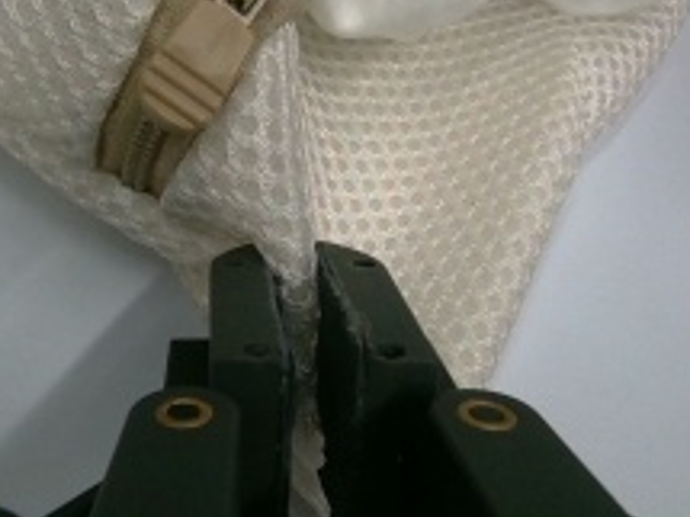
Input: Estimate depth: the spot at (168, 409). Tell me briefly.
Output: Roughly 0.068 m from the viewpoint.
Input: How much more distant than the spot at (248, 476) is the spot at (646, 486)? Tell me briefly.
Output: About 0.059 m.
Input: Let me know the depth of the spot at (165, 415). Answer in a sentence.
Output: The camera is 0.067 m from the spot at (165, 415).
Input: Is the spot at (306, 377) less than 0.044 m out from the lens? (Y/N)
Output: N
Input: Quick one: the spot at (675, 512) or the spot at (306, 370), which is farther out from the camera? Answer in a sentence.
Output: The spot at (675, 512) is further away.
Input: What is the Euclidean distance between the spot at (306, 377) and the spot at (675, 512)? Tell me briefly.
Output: Approximately 0.081 m.
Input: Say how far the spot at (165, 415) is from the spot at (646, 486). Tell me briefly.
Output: Estimated: 0.101 m.
